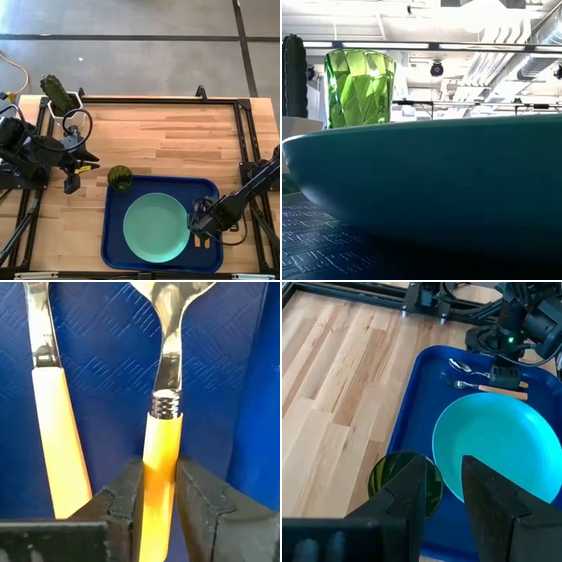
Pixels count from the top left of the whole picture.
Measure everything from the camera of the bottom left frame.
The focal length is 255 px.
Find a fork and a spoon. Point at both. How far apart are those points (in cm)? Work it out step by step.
Fork: at (49, 399), depth ≈ 9.5 cm
Spoon: at (168, 352), depth ≈ 8.9 cm
Difference in the image plane ≈ 4.6 cm
Depth difference = 9.5 - 8.9 = 0.6 cm
Distance = √(difference in the image plane² + depth difference²) = √(4.6² + 0.6²) = 4.6 cm
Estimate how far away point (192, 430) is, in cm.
10.6
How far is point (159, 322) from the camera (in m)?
0.09
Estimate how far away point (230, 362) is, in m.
0.09
